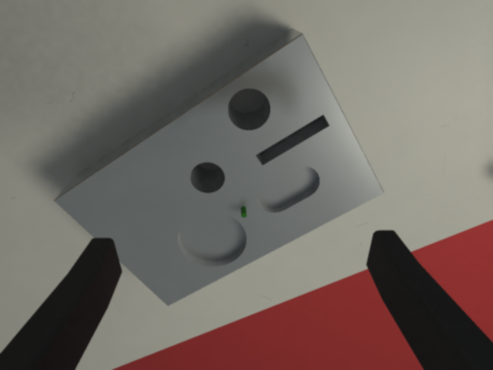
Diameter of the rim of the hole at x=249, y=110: 2.8 centimeters
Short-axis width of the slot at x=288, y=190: 2.7 centimeters
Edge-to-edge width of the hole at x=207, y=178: 2.5 centimeters
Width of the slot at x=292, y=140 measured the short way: 0.9 centimeters
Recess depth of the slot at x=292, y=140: 1.7 centimeters
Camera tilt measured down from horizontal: 62°
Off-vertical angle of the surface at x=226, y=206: 90°
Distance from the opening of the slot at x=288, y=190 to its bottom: 0.7 centimeters
